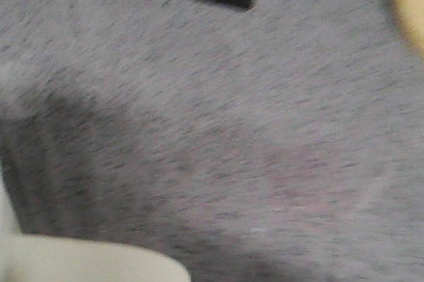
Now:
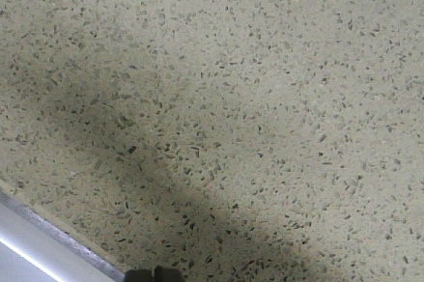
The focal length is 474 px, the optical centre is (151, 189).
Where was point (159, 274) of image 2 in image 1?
on the gripper
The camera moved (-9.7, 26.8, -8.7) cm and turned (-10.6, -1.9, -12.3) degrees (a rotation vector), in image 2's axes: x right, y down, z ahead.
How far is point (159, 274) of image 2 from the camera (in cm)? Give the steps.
Same point in image 1: it moves with the camera, so can't triangulate
Depth by eye ≈ 10.8 cm
